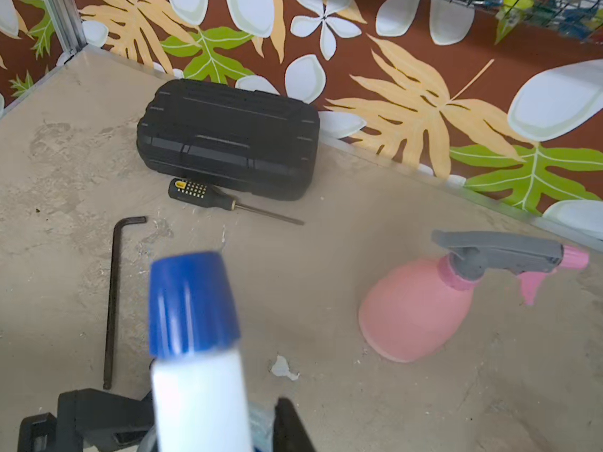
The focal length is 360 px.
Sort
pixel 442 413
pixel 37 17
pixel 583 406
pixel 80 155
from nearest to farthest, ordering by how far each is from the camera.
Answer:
pixel 442 413, pixel 583 406, pixel 80 155, pixel 37 17

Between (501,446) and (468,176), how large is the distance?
0.337 m

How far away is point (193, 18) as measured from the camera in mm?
547

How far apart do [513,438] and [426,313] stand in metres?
0.173

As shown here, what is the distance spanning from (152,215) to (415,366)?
364mm

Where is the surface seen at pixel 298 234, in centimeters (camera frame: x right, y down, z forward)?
(-0.9, 1.0, 49.6)

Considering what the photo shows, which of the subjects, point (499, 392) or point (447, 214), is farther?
point (447, 214)

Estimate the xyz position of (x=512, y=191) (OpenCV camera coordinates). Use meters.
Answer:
(0.295, -0.049, 0.595)

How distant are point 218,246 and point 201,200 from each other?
65mm

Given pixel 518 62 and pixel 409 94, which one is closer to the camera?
pixel 518 62

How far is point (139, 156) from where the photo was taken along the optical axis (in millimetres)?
513

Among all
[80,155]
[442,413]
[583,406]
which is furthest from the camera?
[80,155]

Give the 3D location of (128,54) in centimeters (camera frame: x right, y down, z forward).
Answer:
(-33.9, -31.4, 64.5)

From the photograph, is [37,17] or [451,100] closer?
[451,100]

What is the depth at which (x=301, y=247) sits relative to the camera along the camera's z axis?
487mm

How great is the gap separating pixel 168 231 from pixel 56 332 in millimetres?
173

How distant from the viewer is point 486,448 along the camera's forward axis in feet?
1.351

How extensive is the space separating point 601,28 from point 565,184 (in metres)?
0.302

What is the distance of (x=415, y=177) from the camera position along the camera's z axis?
59.6 centimetres

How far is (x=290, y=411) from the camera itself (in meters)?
0.090

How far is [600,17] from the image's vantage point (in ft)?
0.985

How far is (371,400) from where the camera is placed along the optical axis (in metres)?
0.410

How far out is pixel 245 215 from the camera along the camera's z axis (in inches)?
19.52
